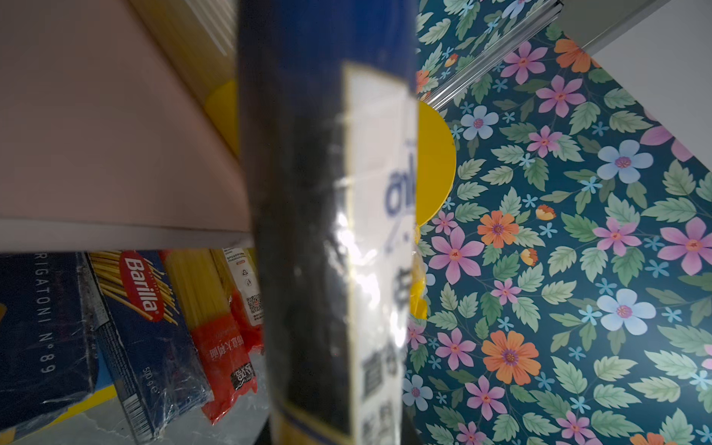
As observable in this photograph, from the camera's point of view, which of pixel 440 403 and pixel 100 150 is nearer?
pixel 100 150

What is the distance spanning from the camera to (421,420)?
2.317 ft

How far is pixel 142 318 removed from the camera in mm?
242

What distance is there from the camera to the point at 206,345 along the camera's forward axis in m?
0.293

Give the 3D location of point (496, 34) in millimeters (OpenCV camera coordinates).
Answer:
(337, -424, 647)

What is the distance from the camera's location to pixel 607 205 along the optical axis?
0.590 m

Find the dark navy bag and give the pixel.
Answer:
[326,233]

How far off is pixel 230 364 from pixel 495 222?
645 mm

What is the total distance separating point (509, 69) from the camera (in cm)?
68.7

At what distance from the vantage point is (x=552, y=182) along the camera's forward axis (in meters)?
0.630

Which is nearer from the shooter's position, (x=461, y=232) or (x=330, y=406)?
(x=330, y=406)

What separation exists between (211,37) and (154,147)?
6.5 centimetres

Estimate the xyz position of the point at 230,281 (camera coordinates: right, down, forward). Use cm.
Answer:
(-18.7, 8.2, 36.6)

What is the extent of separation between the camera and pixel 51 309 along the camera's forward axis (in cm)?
17.7

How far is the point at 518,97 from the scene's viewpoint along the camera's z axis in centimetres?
67.3

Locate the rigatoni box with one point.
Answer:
(33, 325)

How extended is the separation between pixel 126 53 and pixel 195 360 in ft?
0.933

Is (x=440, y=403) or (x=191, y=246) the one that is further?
(x=440, y=403)

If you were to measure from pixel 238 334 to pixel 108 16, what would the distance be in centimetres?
32.3
